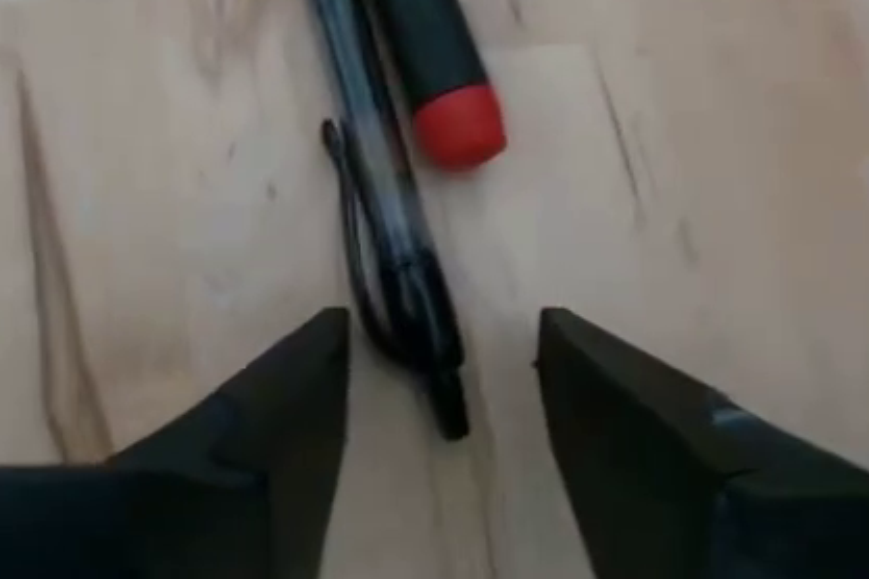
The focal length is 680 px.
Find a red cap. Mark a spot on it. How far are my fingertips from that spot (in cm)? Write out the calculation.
Where the fingertips would meet: pixel (447, 328), depth ≈ 10.9 cm
Red cap: pixel (459, 123), depth ≈ 10.6 cm
Ahead = object depth - fingertip depth = 10.6 - 10.9 = -0.3 cm
Right of the fingertips ≈ 0.2 cm
Down from the fingertips ≈ -3.3 cm
Distance = √(ahead² + right² + down²) = √((-0.3)² + 0.2² + (-3.3)²) = 3.3 cm
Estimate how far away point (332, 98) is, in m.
0.120
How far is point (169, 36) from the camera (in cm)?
12.0
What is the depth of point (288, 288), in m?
0.113
